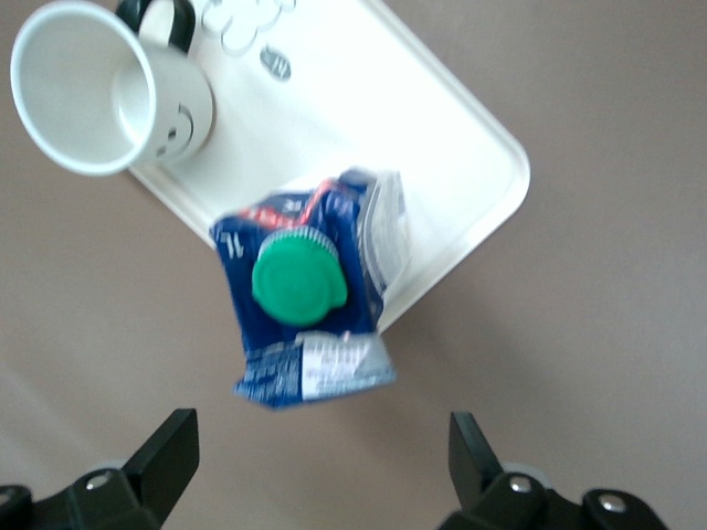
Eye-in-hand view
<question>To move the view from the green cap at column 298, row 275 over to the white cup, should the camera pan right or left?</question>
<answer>Left.</answer>
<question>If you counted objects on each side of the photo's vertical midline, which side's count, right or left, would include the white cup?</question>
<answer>Left.</answer>
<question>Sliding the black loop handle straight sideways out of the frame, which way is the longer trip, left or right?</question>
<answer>Right.</answer>
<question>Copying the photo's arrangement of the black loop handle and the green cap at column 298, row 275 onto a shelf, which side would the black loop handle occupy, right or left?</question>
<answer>Left.</answer>
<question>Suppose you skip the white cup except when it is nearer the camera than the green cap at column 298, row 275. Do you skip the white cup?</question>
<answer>Yes.</answer>
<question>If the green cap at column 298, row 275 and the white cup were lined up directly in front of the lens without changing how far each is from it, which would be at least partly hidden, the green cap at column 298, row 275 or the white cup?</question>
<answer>The white cup.</answer>
